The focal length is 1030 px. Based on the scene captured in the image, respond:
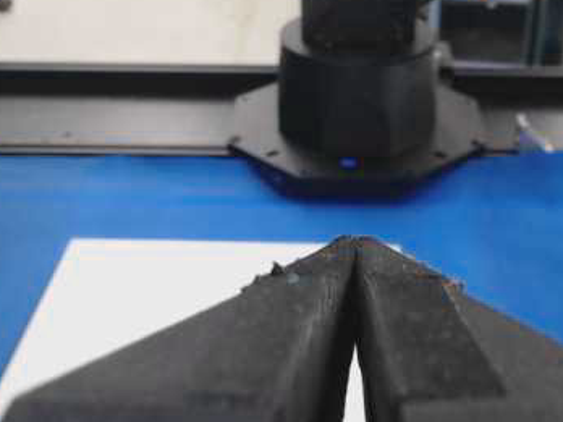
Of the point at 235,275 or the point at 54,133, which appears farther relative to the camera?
the point at 54,133

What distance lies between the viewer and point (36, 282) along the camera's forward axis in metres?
0.65

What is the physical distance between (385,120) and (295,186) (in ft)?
0.27

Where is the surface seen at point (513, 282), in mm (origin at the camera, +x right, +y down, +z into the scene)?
(147, 45, 646)

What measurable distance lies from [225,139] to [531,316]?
32.1cm

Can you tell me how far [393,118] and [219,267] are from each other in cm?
18.8

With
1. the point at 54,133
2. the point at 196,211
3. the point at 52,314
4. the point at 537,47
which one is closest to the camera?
the point at 52,314

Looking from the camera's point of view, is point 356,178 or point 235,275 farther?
point 356,178

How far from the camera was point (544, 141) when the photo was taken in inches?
31.26

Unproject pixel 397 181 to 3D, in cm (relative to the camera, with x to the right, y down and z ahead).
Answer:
(8.4, -2.1, 74.7)

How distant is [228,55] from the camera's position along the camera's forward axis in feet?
10.76

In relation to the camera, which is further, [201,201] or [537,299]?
[201,201]

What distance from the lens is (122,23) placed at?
354.1 cm

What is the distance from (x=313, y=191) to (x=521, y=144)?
0.585 ft

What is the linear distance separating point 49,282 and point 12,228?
0.278 feet

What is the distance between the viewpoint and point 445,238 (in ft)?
2.28

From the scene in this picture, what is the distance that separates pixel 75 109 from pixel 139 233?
0.23 meters

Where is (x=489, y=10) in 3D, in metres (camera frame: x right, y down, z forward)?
(0.607, -0.587, 2.991)

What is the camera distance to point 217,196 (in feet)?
2.47

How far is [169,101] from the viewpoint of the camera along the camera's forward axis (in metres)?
0.91

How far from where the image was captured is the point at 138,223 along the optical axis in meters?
0.72

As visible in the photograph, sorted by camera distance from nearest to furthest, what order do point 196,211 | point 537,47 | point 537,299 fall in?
point 537,299 < point 196,211 < point 537,47

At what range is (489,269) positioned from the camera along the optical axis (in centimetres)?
66.0
